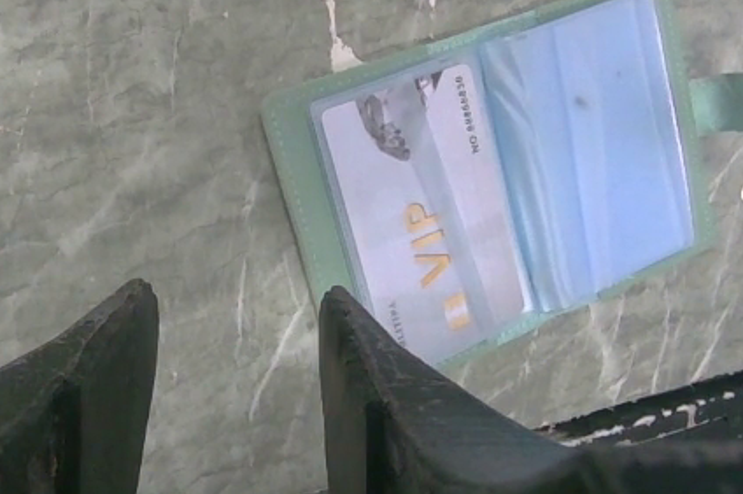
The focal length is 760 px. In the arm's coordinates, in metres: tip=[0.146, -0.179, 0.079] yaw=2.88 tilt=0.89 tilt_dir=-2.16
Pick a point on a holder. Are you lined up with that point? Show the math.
Holder: at (509, 179)
Where the gripper would land if lowered vertically: (153, 254)
Error right in the image ≈ 0.112 m
Error up in the image ≈ 0.022 m
Image right, in the arm's axes = (cos(yaw), sin(yaw)) = (cos(2.88), sin(2.88)) = (-0.966, 0.259)
Image up, in the arm's axes = (-sin(yaw), cos(yaw)) = (-0.259, -0.966)
Move = error right * image right + error up * image up = 0.112 * (-0.966, 0.259) + 0.022 * (-0.259, -0.966) = (-0.114, 0.008) m
Goal = tip + move = (0.146, -0.179) + (-0.114, 0.008) = (0.032, -0.171) m
Length of the move = sqrt((-0.114)^2 + 0.008^2) = 0.114 m
Lined up (within 0.02 m)? 0.114 >= 0.02, so no
